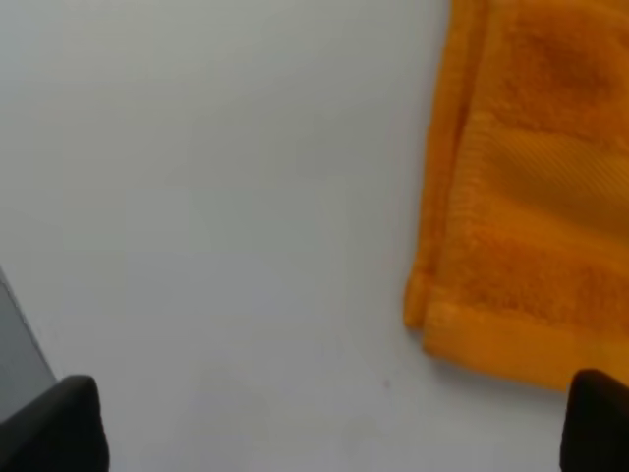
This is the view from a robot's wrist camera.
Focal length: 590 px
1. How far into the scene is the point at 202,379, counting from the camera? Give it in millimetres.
182 millimetres
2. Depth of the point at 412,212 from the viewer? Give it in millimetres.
167 millimetres
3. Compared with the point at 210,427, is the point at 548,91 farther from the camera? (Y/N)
N
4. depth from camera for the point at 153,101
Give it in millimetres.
164 millimetres
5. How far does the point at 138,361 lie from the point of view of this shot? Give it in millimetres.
182 millimetres
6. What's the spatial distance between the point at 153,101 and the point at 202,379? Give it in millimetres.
83 millimetres
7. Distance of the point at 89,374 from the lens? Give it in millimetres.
185 millimetres
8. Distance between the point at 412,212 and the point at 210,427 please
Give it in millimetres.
91 millimetres
